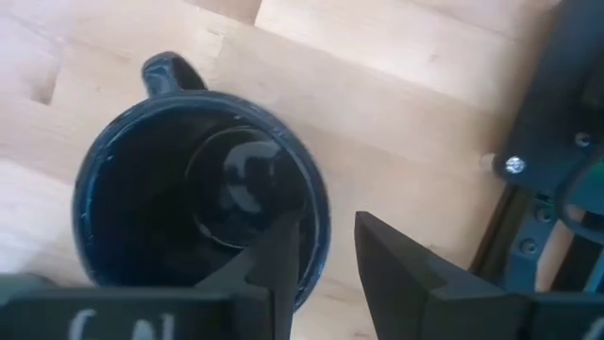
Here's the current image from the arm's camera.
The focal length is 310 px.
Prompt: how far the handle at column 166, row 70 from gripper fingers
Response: about 9.0 centimeters

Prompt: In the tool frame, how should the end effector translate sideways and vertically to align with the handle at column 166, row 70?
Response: 6.6 centimeters to the left, then 5.0 centimeters up

